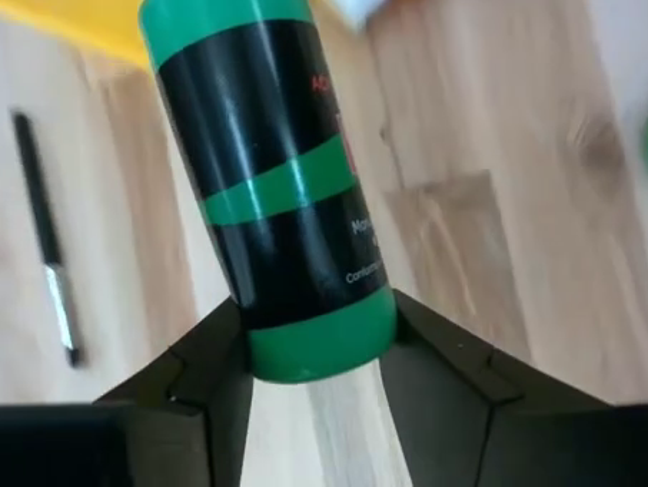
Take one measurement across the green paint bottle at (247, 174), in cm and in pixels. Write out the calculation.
True size ≈ 3.1 cm
Opposite edges: (193, 190), (346, 146)
Size in pixels = √((346 − 193)² + (190 − 146)²) = 159 px
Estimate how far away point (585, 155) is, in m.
0.164
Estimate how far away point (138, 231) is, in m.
0.220
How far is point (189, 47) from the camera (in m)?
0.081
